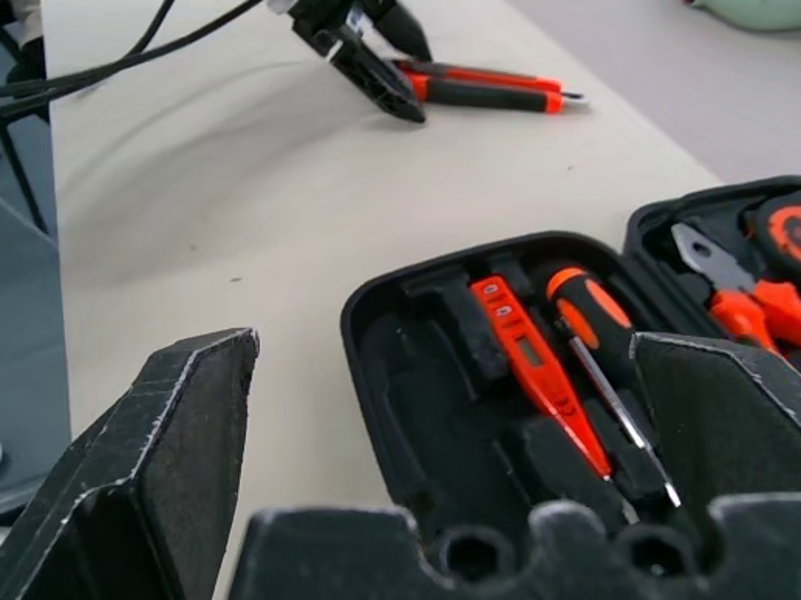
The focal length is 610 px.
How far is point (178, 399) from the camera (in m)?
0.068
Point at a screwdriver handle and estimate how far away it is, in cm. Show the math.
Pixel: (593, 314)
Edge pixels: (581, 339), (622, 308)
Span in the image = √((622 - 581)² + (339 - 308)²) = 51 px
Actual span ≈ 2.3 cm
Distance from the camera = focal length × actual span / span in the image = 610 × 2.3 / 51 = 27.5 cm
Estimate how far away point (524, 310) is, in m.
0.284
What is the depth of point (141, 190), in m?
0.373
